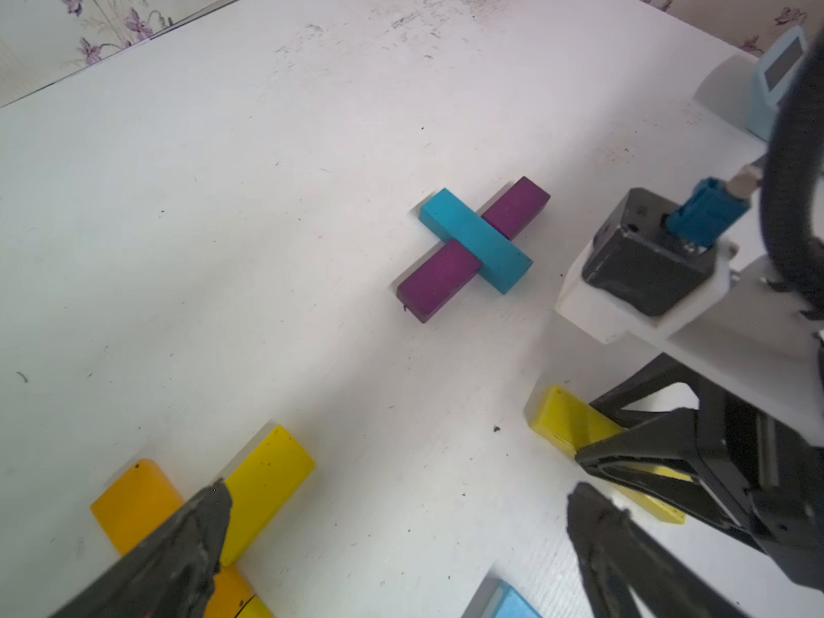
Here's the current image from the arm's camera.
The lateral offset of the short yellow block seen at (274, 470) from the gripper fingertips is 3 inches left.
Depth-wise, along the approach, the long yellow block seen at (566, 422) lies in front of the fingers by 4 inches.
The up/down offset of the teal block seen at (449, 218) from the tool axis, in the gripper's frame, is 1 inch up.
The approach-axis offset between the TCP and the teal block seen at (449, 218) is 8 inches.
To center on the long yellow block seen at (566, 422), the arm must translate right.
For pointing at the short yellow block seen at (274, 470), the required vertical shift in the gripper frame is down.
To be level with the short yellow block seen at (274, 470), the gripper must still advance 3 inches.
